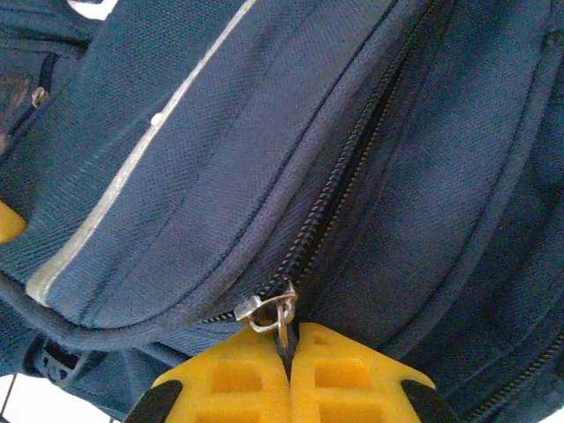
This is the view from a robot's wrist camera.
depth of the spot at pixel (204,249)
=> 0.078 meters
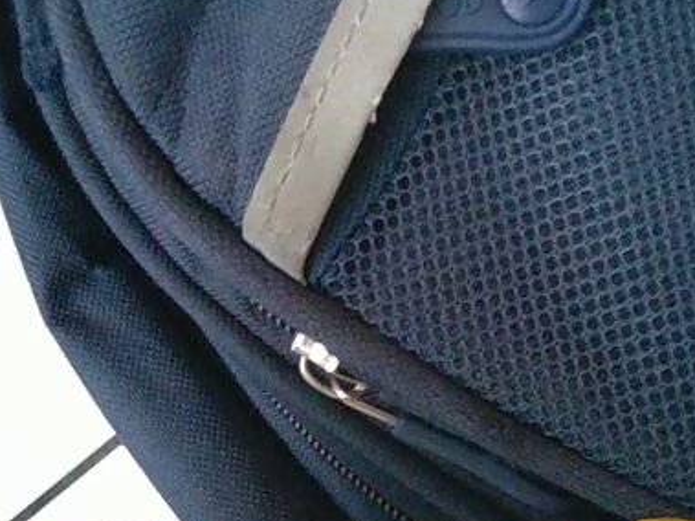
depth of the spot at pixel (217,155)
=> 0.096 meters
